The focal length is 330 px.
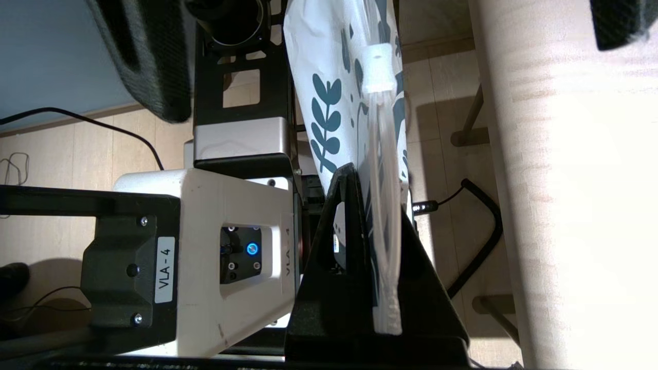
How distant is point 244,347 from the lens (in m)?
0.43

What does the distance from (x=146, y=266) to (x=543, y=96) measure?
28.1 cm

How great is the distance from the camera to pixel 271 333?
0.43m

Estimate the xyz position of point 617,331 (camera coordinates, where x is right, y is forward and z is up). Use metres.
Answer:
(0.167, 0.191, -0.086)

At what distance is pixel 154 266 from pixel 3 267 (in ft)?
5.74

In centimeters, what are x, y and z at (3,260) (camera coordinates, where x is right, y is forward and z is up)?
(-144.9, 144.0, -33.5)

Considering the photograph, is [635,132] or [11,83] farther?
[11,83]

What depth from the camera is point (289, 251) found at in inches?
17.37

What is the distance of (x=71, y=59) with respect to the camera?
100.7 centimetres

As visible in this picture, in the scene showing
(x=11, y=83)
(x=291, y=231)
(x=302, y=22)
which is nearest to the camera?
(x=302, y=22)

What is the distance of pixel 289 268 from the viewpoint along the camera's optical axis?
436 mm

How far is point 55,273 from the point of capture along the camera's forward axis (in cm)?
133.7

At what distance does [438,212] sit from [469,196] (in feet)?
0.32

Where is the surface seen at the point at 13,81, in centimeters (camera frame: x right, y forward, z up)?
(-107.9, 110.5, 34.8)

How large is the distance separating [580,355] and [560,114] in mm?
151

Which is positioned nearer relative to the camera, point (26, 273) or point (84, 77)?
point (84, 77)

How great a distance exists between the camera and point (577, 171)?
0.681ft

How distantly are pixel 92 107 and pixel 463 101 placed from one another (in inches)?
56.22

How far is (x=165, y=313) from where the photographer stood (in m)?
0.21

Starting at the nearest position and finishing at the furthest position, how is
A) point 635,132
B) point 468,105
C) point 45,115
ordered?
1. point 635,132
2. point 468,105
3. point 45,115

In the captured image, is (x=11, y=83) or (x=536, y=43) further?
(x=11, y=83)

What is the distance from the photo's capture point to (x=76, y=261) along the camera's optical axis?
1.32m

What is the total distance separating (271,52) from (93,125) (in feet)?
4.34
